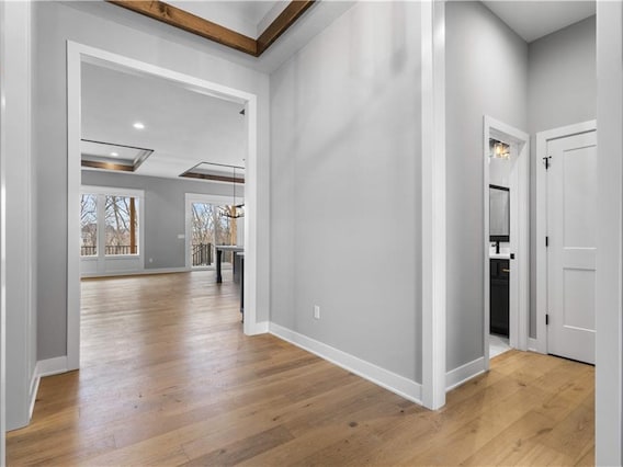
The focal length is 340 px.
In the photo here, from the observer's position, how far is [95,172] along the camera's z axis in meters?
9.00

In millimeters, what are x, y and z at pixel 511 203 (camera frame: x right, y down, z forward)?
(1952, -293, 3202)

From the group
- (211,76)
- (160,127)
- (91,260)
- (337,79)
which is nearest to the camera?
(337,79)

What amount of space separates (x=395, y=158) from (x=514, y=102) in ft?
5.46

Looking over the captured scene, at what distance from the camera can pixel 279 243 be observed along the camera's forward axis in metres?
3.56

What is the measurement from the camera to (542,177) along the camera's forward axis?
3.04 m

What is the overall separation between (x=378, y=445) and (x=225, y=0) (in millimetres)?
3600

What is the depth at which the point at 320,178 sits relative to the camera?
9.75 feet

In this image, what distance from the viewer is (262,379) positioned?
7.99 ft

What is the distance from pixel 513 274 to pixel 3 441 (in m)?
3.59

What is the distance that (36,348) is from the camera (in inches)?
98.0

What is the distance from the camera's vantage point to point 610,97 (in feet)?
3.25

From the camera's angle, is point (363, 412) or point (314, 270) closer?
point (363, 412)

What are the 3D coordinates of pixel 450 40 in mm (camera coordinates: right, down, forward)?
(1012, -1406, 2410)

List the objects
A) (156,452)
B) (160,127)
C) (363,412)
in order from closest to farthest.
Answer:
(156,452) < (363,412) < (160,127)

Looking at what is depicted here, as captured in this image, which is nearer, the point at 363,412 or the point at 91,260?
the point at 363,412

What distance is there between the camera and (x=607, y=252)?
1001mm

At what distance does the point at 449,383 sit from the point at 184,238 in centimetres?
952

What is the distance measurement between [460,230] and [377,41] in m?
1.50

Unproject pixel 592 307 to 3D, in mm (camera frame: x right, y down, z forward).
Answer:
(2398, 630, 2773)

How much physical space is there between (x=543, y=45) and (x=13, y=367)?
15.2 ft

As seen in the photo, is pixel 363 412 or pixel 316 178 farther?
pixel 316 178

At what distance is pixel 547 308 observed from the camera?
9.95 ft
